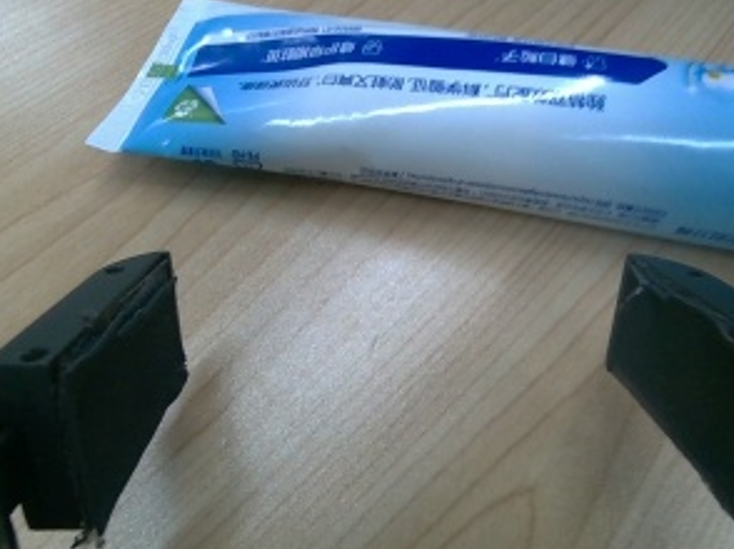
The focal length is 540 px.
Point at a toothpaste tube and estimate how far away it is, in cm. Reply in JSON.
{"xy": [702, 153], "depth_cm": 10.5}
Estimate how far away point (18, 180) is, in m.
0.133
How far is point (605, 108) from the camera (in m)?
0.107
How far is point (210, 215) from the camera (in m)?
0.130
